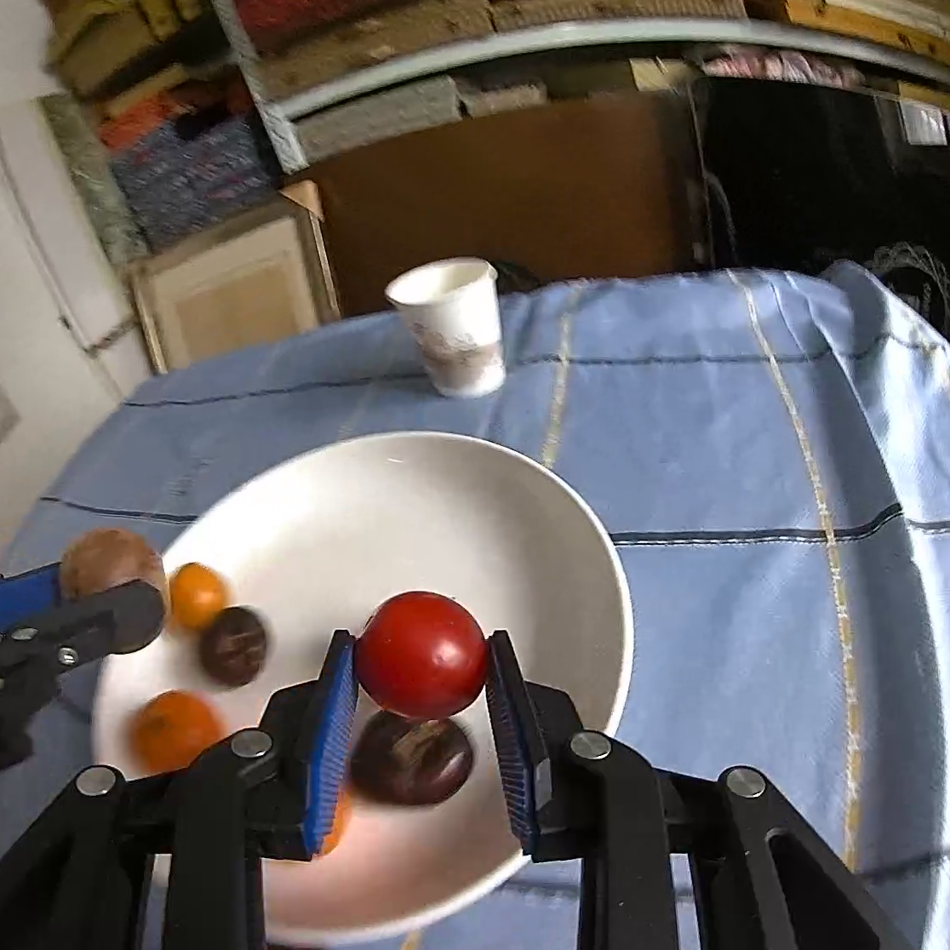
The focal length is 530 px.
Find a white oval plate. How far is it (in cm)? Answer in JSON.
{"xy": [346, 527], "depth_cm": 29.4}
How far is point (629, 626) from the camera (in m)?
0.175
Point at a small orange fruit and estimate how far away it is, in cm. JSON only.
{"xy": [171, 730], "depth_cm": 18.6}
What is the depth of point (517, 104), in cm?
85.2
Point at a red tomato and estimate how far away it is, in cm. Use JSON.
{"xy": [421, 649], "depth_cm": 11.0}
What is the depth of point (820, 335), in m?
0.297
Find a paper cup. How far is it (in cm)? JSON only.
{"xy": [445, 300], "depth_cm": 31.1}
